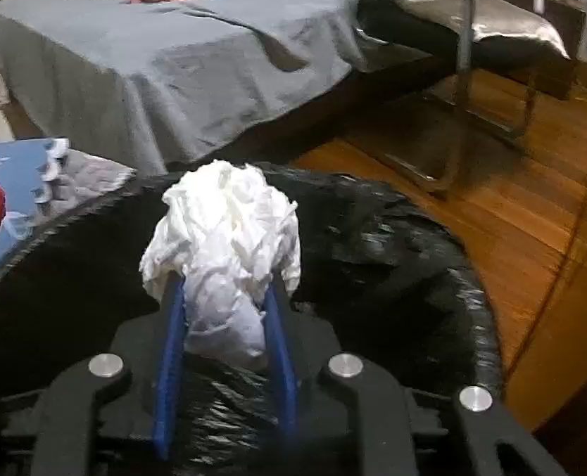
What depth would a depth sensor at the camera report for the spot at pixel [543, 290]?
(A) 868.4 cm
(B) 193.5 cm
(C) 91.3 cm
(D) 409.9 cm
C
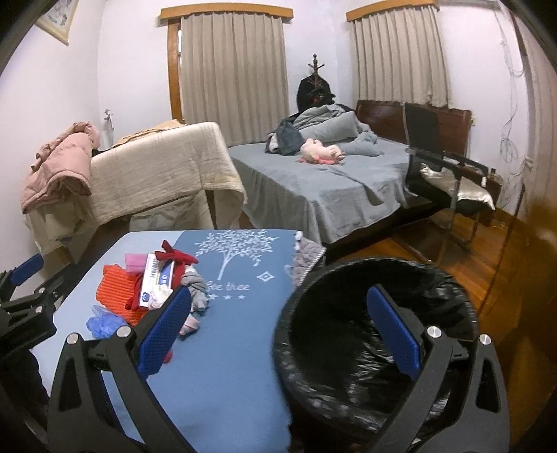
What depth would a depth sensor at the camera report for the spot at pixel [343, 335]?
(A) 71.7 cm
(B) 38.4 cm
B
